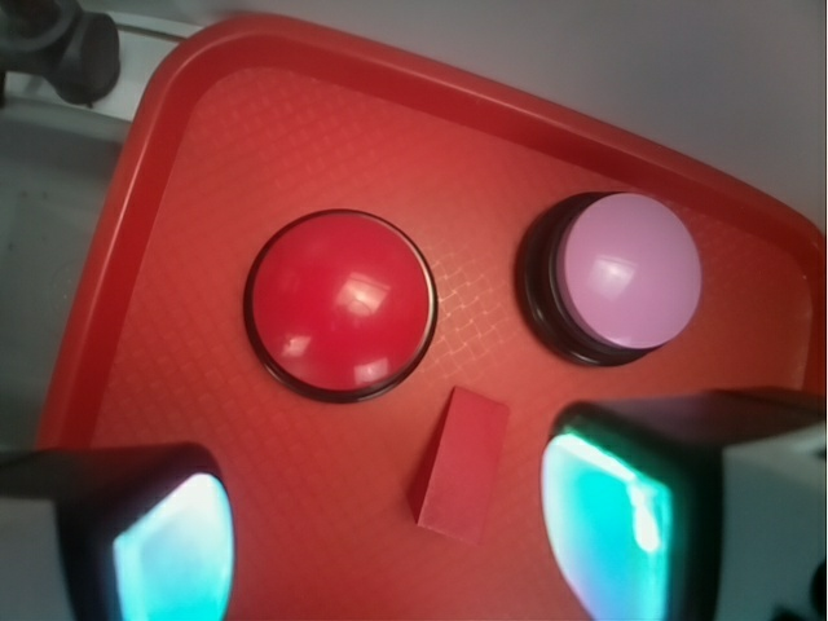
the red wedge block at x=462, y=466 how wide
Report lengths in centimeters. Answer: Just about 3.3 centimeters.
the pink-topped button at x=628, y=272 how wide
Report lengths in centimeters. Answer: Just about 8.2 centimeters.
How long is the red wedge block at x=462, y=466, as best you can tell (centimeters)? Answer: Best guess, 6.2 centimeters.
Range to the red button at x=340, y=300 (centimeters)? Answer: The camera is 16.6 centimeters from the red button at x=340, y=300.
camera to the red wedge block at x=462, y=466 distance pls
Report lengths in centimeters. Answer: The camera is 18.8 centimeters from the red wedge block at x=462, y=466.
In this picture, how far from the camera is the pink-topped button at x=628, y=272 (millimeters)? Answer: 185 millimeters from the camera.
